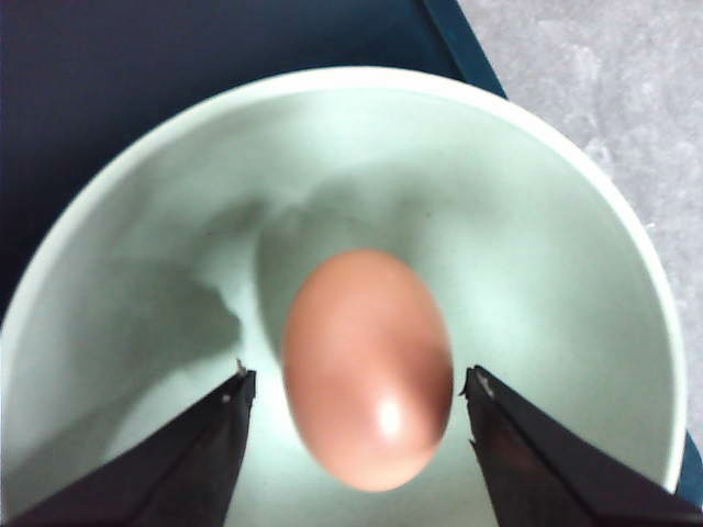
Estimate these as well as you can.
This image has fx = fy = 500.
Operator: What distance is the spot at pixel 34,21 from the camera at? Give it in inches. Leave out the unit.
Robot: 5.1
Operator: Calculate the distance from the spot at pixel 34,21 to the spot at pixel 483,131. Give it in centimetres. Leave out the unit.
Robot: 11.8
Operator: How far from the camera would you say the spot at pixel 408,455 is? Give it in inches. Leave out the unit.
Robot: 4.1
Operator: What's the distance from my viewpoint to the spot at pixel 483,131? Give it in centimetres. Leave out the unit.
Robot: 10.3
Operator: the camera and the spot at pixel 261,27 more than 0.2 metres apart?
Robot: nope
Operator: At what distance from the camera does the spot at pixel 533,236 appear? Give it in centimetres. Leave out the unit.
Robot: 12.3
